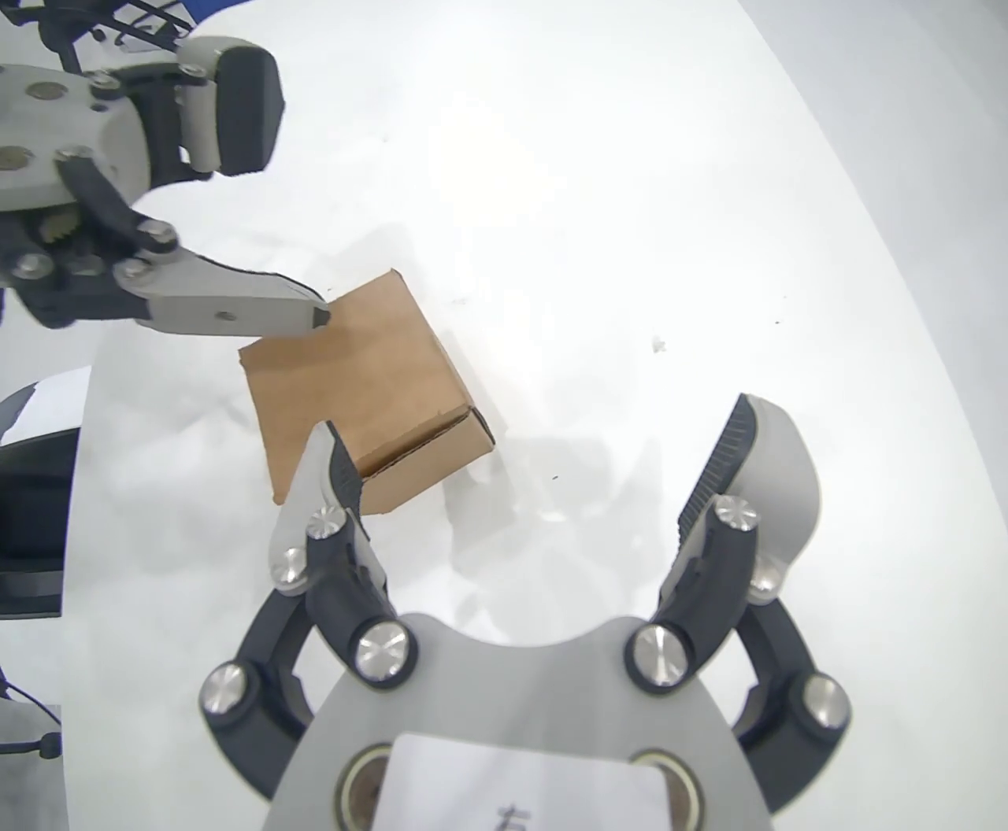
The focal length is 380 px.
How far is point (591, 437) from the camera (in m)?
0.225
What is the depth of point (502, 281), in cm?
26.0
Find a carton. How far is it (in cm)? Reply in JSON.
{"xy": [361, 377], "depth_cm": 15.2}
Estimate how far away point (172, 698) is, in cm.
19.1
